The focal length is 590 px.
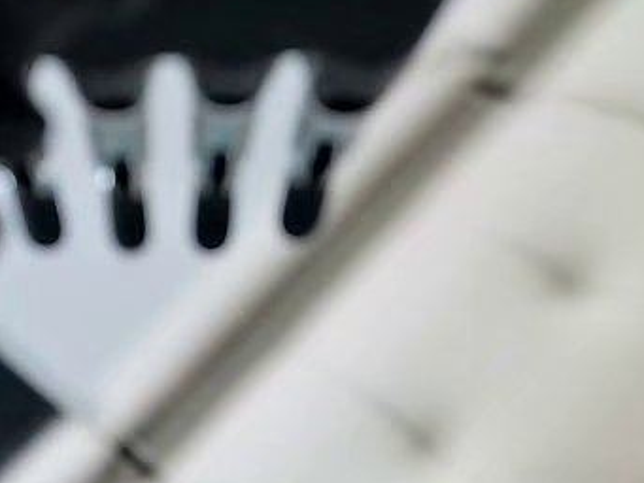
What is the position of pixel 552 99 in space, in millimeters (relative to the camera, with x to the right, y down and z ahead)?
(213, -131, 678)

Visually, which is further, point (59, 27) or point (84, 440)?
point (84, 440)

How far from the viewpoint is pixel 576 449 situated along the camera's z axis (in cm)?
50.1

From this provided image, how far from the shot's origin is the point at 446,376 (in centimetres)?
54.0

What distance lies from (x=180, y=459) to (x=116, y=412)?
8.9cm

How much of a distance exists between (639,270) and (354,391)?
24.8 cm

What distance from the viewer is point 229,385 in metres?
0.56

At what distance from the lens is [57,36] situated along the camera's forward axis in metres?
0.07

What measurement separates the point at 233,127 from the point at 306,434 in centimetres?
42.2

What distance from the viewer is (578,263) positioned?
1.899ft

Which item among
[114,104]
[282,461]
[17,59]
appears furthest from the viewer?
[282,461]

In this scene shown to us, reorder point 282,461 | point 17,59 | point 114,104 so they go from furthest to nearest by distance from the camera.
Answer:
point 282,461, point 114,104, point 17,59

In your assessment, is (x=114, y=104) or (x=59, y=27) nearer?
(x=59, y=27)

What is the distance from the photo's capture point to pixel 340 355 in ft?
1.85

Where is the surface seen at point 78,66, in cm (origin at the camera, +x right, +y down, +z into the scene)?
(-3.5, -2.6, 8.6)

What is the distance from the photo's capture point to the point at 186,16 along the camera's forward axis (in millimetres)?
84

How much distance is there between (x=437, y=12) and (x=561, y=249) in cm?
52.6

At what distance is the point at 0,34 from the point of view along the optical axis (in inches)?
2.37

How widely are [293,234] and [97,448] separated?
476 mm

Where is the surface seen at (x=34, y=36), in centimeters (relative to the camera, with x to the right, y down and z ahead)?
(-3.1, -2.2, 6.4)

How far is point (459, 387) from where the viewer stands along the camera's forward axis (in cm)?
53.4

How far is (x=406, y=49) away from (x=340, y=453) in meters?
0.47
